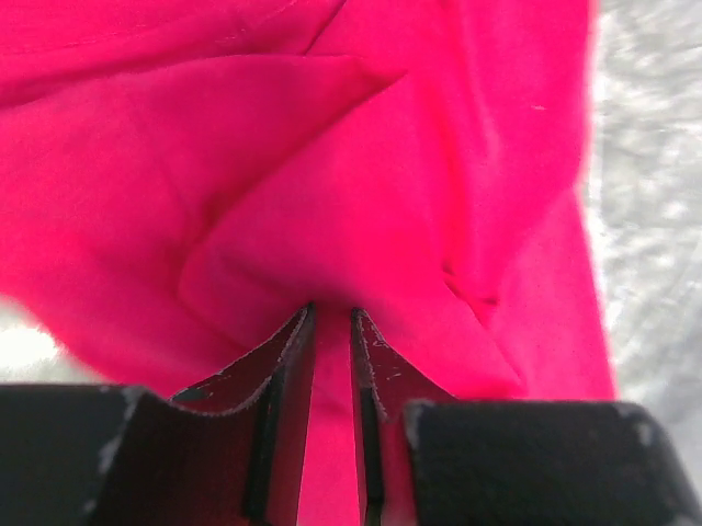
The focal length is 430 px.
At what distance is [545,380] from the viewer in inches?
8.82

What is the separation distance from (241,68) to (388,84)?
50 mm

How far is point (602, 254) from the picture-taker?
0.24m

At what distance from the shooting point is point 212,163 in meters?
0.14

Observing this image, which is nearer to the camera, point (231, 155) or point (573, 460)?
point (573, 460)

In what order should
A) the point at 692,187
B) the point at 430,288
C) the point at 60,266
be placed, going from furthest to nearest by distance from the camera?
1. the point at 692,187
2. the point at 430,288
3. the point at 60,266

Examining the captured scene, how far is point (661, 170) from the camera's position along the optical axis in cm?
24.6

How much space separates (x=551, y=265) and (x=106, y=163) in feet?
0.62

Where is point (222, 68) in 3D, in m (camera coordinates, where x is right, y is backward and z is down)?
(-0.039, -0.130, -0.060)

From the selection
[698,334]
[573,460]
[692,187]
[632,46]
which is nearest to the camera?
[573,460]

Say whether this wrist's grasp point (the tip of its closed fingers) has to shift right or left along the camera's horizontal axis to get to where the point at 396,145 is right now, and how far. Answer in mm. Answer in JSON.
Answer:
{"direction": "right", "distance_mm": 23}

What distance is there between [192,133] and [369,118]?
0.190ft

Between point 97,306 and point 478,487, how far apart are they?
0.444ft

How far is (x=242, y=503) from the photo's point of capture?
0.209ft

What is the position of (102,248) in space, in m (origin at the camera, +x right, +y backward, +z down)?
(-0.076, -0.130, -0.005)

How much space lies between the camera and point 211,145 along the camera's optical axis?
5.31 inches

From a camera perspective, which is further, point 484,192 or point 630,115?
point 630,115

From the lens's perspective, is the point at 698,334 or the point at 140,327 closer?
the point at 140,327

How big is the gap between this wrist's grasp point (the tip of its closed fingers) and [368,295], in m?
0.02

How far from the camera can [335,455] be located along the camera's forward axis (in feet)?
0.60

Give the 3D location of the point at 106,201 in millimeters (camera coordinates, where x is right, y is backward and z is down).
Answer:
(-73, -128, -19)

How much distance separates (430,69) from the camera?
0.505ft

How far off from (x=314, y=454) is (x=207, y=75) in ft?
0.49

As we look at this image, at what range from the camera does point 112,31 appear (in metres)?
0.12

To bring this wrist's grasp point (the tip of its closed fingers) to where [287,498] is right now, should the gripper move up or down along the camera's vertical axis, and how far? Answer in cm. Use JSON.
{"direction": "down", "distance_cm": 3.2}

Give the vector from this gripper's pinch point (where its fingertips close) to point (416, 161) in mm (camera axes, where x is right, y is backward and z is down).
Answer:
(30, -8, -56)

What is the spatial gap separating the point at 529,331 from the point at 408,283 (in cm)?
8.4
